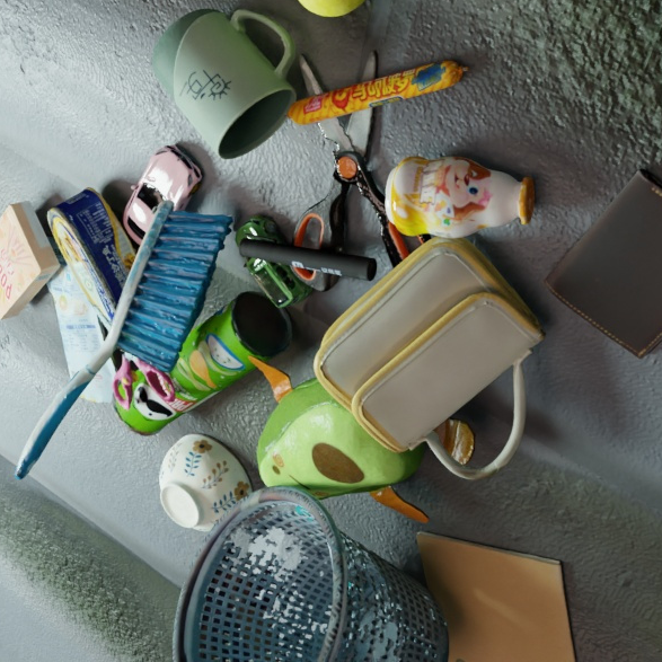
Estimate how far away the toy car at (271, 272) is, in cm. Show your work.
Opposite edges: (247, 221), (293, 306)
Real size across the line of sight ≈ 8.9 cm
Apparent size = √((293 − 247)² + (306 − 221)²) = 97 px
Focal length ≈ 1030 px
Depth = focal length × real size / apparent size = 1030 × 8.9 / 97 = 94.5 cm
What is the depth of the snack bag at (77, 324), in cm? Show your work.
Opposite edges: (60, 268), (101, 403)
Real size across the line of sight ≈ 15.8 cm
Apparent size = √((101 − 60)² + (403 − 268)²) = 141 px
Depth = focal length × real size / apparent size = 1030 × 15.8 / 141 = 115.4 cm
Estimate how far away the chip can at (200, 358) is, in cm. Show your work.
Opposite edges: (118, 416), (286, 310)
Real size across the line of sight ≈ 20.2 cm
Apparent size = √((286 − 118)² + (416 − 310)²) = 199 px
Depth = focal length × real size / apparent size = 1030 × 20.2 / 199 = 104.6 cm
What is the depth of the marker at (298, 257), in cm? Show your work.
Opposite edges: (238, 245), (376, 270)
Real size across the line of sight ≈ 12.3 cm
Apparent size = √((376 − 238)² + (270 − 245)²) = 140 px
Depth = focal length × real size / apparent size = 1030 × 12.3 / 140 = 90.5 cm
